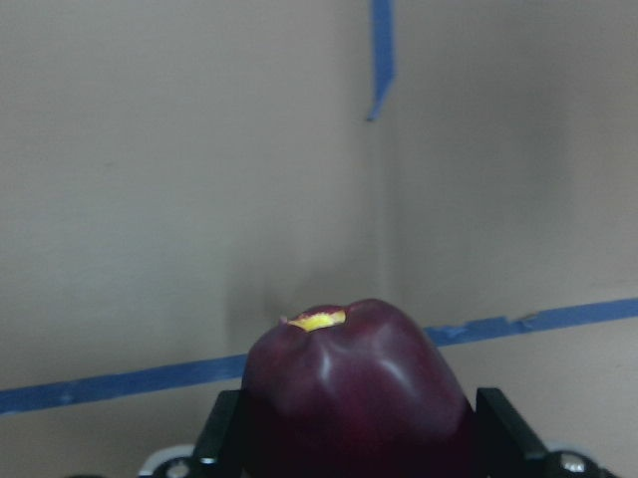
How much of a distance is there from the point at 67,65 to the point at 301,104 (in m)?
0.09

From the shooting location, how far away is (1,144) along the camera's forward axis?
16.7 centimetres

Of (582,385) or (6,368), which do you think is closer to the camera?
(6,368)

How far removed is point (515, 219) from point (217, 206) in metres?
0.13

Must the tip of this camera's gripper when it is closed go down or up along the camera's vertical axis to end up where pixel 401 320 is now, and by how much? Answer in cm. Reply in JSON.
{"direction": "up", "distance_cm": 3.2}

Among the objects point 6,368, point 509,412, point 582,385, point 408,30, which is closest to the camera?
point 509,412

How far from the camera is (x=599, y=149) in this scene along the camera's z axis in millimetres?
214

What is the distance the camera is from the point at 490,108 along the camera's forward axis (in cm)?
20.3

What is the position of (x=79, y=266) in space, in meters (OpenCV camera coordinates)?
(-0.093, 0.011, 0.175)

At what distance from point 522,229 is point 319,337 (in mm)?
119

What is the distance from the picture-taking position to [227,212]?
0.603 feet

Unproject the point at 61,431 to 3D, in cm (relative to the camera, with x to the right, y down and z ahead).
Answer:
(-10.1, 7.5, 17.7)

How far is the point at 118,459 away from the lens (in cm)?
18.2

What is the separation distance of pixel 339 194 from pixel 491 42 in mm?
95

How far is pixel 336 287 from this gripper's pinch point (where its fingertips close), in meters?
0.05

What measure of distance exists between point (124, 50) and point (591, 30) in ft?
0.66

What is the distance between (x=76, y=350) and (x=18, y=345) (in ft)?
0.07

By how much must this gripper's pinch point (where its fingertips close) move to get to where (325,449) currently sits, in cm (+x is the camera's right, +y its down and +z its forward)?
(-1.1, 0.2, -2.9)

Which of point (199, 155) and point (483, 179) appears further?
point (483, 179)

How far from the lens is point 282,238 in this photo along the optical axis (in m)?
0.19

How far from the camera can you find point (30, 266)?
172 mm

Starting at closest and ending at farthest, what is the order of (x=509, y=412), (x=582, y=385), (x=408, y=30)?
(x=509, y=412) < (x=408, y=30) < (x=582, y=385)

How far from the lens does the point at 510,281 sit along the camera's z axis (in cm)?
20.9

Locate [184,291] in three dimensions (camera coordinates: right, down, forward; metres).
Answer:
(-0.055, 0.021, 0.183)

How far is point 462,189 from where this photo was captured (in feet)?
0.66

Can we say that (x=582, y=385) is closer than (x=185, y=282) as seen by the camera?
No

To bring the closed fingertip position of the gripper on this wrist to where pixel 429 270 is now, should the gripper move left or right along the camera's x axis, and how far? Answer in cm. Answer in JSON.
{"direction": "right", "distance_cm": 3.4}
